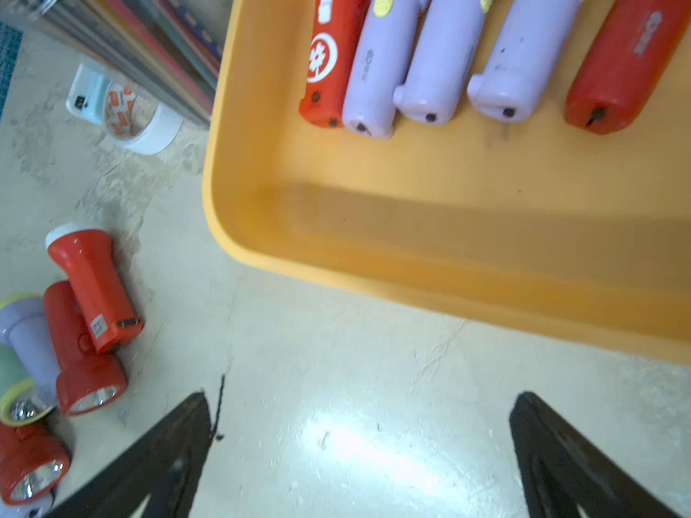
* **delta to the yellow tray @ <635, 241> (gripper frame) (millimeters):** right by 154, then up by 7, then forward by 97
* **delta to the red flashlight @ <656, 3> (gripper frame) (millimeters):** right by 143, then up by 115, then forward by 123
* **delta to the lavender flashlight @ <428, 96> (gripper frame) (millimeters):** right by 39, then up by 74, then forward by 148
